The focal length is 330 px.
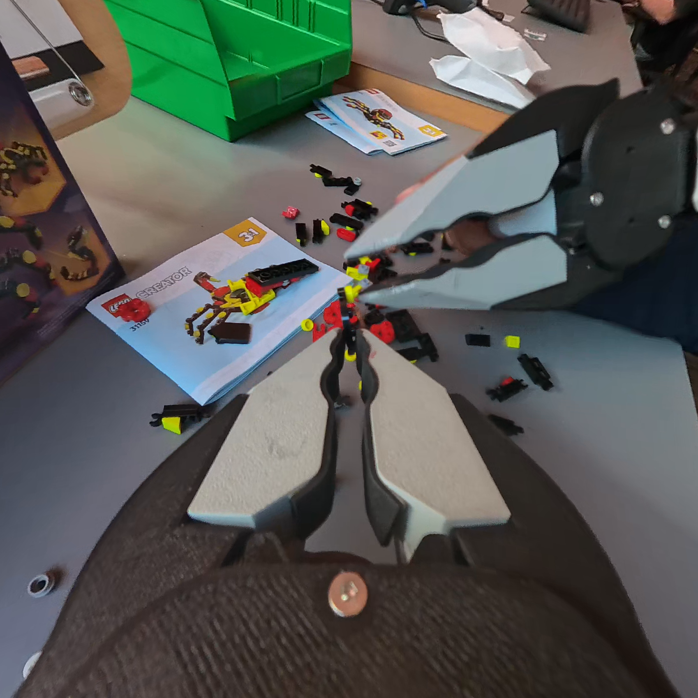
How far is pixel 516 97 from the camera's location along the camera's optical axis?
412 millimetres

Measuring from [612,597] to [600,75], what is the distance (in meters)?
0.831

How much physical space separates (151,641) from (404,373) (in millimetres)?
81

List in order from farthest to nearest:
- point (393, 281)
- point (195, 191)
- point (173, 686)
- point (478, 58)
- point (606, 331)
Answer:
1. point (478, 58)
2. point (195, 191)
3. point (606, 331)
4. point (393, 281)
5. point (173, 686)

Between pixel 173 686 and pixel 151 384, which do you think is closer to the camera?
pixel 173 686

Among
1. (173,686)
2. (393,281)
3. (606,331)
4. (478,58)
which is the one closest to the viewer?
(173,686)

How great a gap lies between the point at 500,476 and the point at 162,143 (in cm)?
39.7

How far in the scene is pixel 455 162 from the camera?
14.3cm

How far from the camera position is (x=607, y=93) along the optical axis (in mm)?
144

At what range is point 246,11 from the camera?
17.13 inches

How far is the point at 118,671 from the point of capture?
0.041m

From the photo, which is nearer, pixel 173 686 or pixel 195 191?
pixel 173 686

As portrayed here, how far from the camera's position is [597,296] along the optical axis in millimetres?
252

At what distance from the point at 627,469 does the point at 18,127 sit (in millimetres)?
344

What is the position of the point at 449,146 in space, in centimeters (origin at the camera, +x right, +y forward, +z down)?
(12.1, 40.7, -24.1)

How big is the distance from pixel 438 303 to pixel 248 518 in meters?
0.128

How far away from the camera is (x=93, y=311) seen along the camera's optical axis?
0.656 ft

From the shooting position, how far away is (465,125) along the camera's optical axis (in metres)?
0.447

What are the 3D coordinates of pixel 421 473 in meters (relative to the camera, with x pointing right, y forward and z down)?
(0.016, 0.071, 0.028)

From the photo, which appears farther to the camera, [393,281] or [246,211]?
[246,211]

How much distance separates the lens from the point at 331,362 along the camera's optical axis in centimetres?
10.8

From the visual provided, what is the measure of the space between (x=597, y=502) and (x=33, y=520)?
0.272m

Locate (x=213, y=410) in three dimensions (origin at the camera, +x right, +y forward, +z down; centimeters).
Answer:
(-7.3, 17.8, 3.4)
